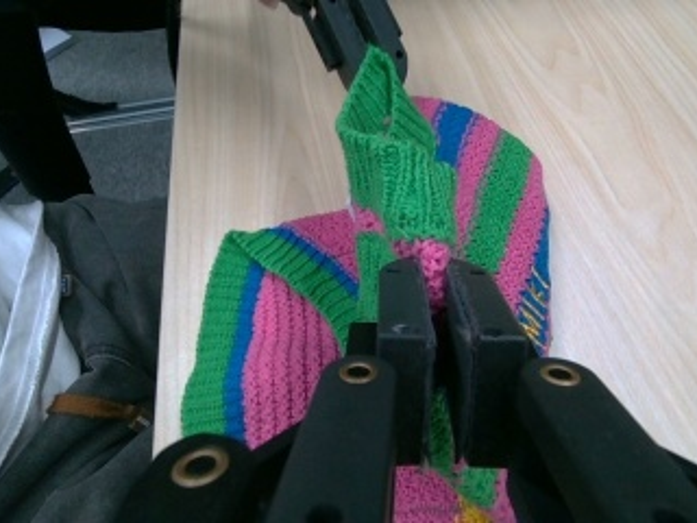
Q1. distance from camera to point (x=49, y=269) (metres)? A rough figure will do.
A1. 0.33 metres

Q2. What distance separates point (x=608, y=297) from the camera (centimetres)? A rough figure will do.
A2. 20 centimetres

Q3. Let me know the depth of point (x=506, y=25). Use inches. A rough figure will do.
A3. 12 inches

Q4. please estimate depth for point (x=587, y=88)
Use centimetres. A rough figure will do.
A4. 27 centimetres

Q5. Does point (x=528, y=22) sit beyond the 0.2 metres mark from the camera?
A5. Yes

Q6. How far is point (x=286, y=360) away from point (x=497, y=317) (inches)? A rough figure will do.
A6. 5 inches

